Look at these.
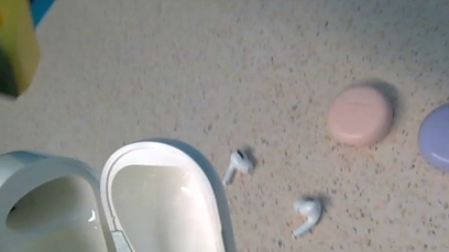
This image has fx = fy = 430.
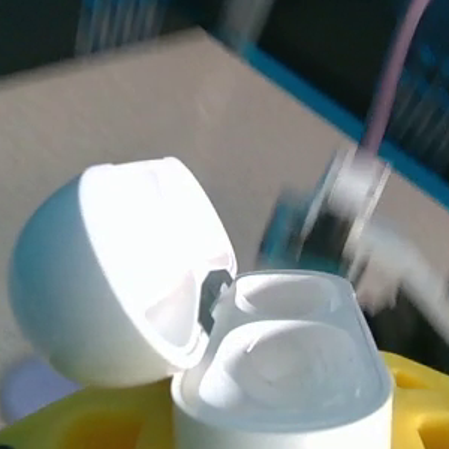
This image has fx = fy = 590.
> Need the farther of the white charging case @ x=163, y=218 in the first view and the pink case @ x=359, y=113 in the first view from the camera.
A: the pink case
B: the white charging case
A
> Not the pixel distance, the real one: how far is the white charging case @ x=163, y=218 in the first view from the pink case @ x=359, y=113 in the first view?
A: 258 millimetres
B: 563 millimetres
A
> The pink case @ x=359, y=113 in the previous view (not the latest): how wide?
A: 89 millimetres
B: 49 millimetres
B
